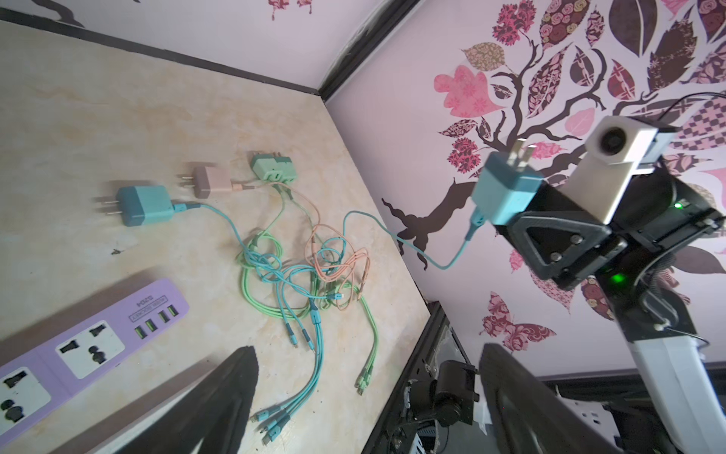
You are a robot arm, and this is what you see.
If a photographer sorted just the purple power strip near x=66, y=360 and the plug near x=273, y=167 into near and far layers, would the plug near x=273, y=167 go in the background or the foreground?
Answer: The background
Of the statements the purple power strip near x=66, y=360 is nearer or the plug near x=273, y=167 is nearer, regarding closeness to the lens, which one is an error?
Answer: The plug is nearer
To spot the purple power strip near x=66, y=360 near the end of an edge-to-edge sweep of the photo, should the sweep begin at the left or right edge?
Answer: Right
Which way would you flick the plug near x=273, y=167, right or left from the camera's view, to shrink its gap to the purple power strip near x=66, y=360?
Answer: Left
